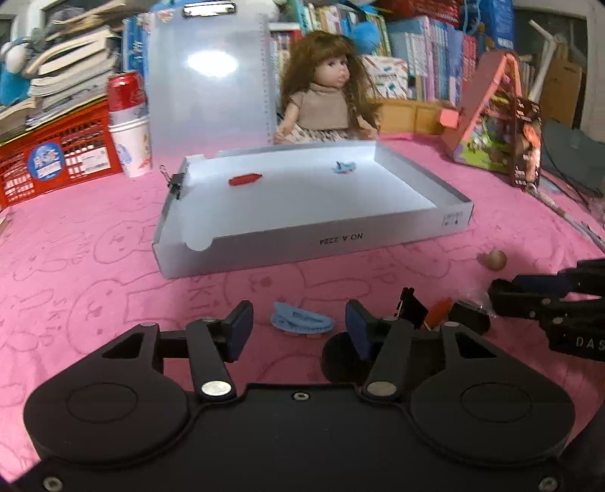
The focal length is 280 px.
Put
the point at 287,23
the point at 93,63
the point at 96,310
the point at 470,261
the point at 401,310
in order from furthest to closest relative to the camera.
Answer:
the point at 287,23, the point at 93,63, the point at 470,261, the point at 96,310, the point at 401,310

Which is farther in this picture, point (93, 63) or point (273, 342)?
point (93, 63)

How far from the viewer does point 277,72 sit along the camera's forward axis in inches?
17.58

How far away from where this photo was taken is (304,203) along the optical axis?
315 mm

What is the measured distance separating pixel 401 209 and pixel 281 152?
0.642 ft

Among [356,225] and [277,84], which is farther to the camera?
[277,84]

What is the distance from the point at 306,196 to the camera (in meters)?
0.327

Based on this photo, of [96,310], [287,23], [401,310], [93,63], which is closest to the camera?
[401,310]

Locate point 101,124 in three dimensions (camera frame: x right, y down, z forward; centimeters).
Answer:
(-36.7, -20.9, 39.4)

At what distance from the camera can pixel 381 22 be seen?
50.2 centimetres

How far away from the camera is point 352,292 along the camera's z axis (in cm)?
20.3

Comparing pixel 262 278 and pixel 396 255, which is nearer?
pixel 262 278

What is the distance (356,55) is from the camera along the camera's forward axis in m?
0.430

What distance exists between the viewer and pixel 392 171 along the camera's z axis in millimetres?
397

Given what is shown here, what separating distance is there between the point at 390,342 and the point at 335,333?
96mm

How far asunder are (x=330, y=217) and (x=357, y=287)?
10.3 cm

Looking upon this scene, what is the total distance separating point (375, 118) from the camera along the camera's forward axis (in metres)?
0.496

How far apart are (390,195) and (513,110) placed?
314 mm

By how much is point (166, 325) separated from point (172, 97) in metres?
0.401

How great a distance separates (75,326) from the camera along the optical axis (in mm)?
160

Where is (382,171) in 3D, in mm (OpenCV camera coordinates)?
(123, -100, 403)

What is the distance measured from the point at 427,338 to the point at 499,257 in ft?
0.634

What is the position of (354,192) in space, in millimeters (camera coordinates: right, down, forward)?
(66, -57, 342)
